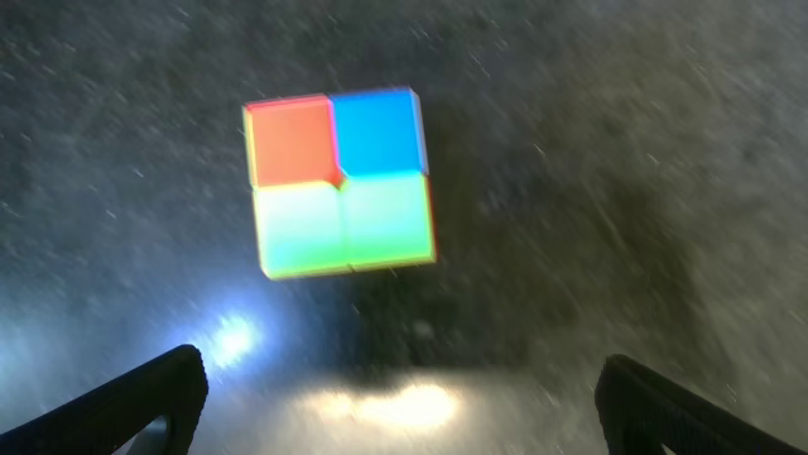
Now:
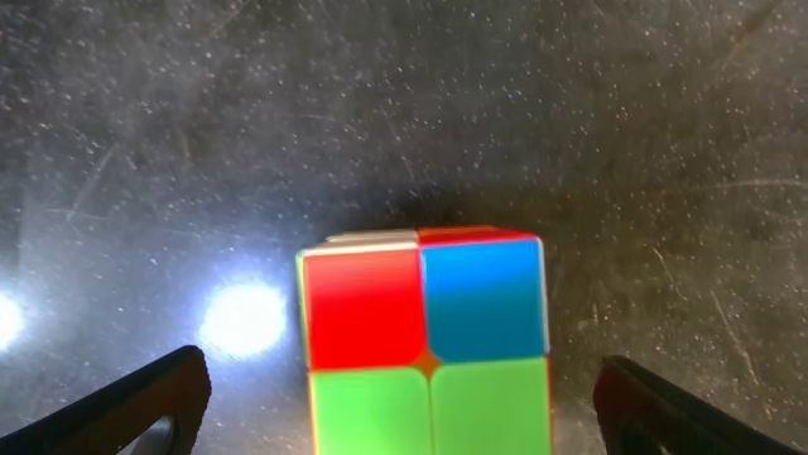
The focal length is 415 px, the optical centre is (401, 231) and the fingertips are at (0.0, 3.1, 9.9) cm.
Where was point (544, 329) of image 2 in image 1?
[422, 153]
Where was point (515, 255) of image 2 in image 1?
[398, 105]
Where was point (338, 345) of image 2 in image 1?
[275, 167]
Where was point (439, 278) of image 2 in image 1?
[345, 120]
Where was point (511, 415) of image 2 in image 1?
[399, 212]
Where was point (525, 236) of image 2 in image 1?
[404, 91]
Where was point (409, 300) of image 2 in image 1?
[324, 135]
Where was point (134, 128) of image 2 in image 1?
[124, 71]
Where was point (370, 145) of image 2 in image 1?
[311, 76]
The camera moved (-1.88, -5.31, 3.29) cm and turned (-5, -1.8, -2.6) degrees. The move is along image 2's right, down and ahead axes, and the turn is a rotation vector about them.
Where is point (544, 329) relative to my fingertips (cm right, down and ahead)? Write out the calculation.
In image 1: (422, 153)
Lens distortion: small
Corrected for the turn = (422, 153) rotated by (5, 1.8, 2.6) degrees = (440, 116)
Parallax in y = 116 - 329 = -213 px
Pixels from centre = 116 - 231 = -115 px
Depth = (focal length × move down - pixels from centre × move ahead) / parallax = (415 × (-5.31) - (-115) × 3.29) / (-213) = (-2203.65 - (-378.35)) / (-213) = -1825.3 / (-213) = 8.6 cm
Right of the camera = (x - centre x) × depth / focal length = (544 - 401) × 8.6 / 415 = 3.0 cm
Down from the camera = (y - centre y) × depth / focal length = (329 - 231) × 8.6 / 415 = 2.0 cm
Offset = (right, down, depth) - fingertips = (3.0, 2.0, 8.6) - (0.0, 3.1, 9.9) = (3.0, -1.1, -1.3) cm
Would the fingertips close on that exact spot? maybe
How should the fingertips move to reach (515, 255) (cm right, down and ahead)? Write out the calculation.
In image 1: (398, 105)
Lens distortion: small
Corrected for the turn = (398, 105) rotated by (5, 1.8, 2.6) degrees = (418, 64)
Parallax in y = 64 - 255 = -191 px
Pixels from centre = 64 - 231 = -167 px
Depth = (focal length × move down - pixels from centre × move ahead) / parallax = (415 × (-5.31) - (-167) × 3.29) / (-191) = (-2203.65 - (-549.43)) / (-191) = -1654.22 / (-191) = 8.7 cm
Right of the camera = (x - centre x) × depth / focal length = (515 - 401) × 8.7 / 415 = 2.4 cm
Down from the camera = (y - centre y) × depth / focal length = (255 - 231) × 8.7 / 415 = 0.5 cm
Offset = (right, down, depth) - fingertips = (2.4, 0.5, 8.7) - (0.0, 3.1, 9.9) = (2.4, -2.6, -1.2) cm
Would the fingertips close on that exact spot? no
